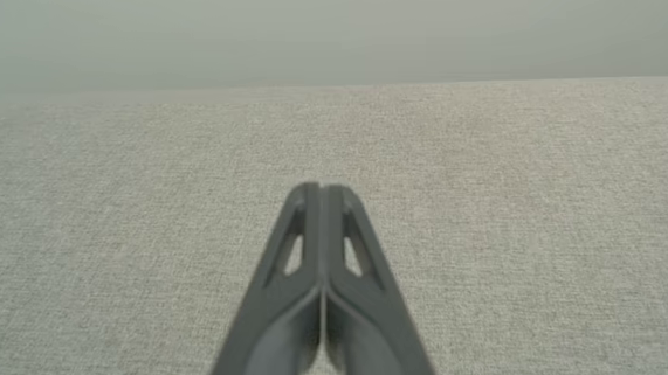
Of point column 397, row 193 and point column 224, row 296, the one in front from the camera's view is point column 224, row 296.
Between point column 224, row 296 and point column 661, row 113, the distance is 32.0 centimetres.
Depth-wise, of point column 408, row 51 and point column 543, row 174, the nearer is point column 543, row 174.
